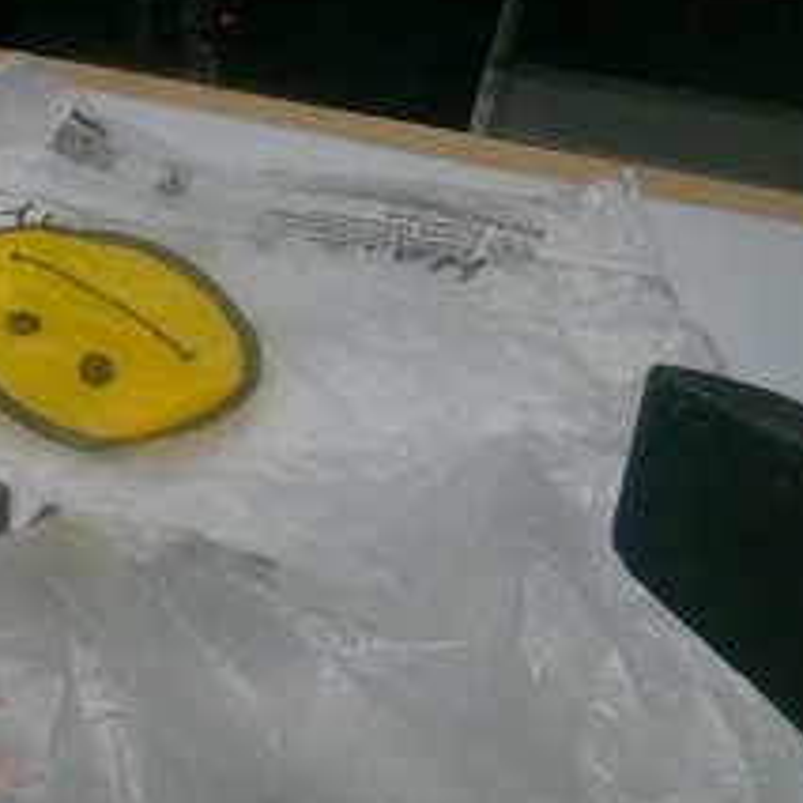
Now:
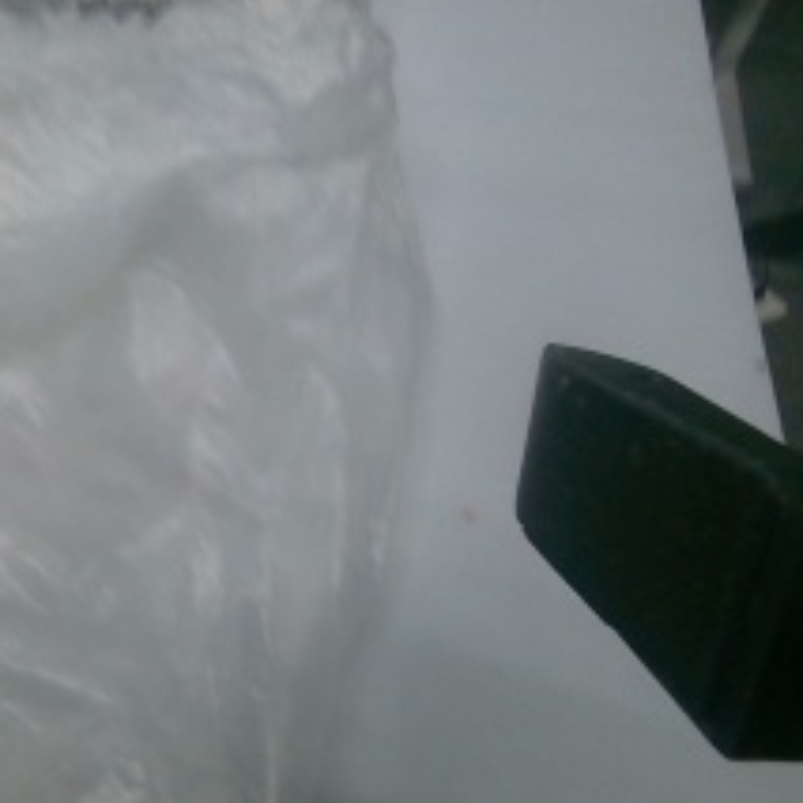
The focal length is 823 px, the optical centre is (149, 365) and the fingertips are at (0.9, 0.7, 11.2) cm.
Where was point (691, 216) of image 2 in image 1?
out of view
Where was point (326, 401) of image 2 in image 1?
[716, 726]
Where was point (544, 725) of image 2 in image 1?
out of view
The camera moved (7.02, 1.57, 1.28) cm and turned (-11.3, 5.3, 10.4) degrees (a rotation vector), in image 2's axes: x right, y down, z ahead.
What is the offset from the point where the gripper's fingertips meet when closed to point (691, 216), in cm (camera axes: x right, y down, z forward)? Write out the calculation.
Match in image 1: out of view, so can't triangulate
Depth ~ 21.7 cm
Right of the camera ~ 14.5 cm
Down from the camera ~ -4.0 cm
From the fingertips = (right, down, depth) - fingertips = (14.5, -4.0, 21.7) - (0.9, 0.7, 11.2) = (13.6, -4.7, 10.5) cm
If I closed now, would that point be between the fingertips? no
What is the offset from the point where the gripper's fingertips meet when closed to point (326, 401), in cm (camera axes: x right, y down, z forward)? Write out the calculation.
Match in image 1: (716, 726)
Lens distortion: small
With the camera's turn undone = (716, 726) rotated by (11.3, -5.3, -10.4) degrees = (621, 444)
Disparity in x = 621 - 326 = 295 px
Pixels from centre = 621 - 149 = 472 px
Depth = (focal length * move right - pixels from centre * move ahead) / disparity = (823 * 7.02 - 472 * 1.28) / 295 = (5777.46 - 604.16) / 295 = 5173.3 / 295 = 17.5 cm
Right of the camera = (x - centre x) * depth / focal length = (326 - 149) * 17.5 / 823 = 3.8 cm
Down from the camera = (y - centre y) * depth / focal length = (401 - 365) * 17.5 / 823 = 0.8 cm
From the fingertips = (right, down, depth) - fingertips = (3.8, 0.8, 17.5) - (0.9, 0.7, 11.2) = (2.9, 0.1, 6.3) cm
If I closed now, would that point be between the fingertips? no
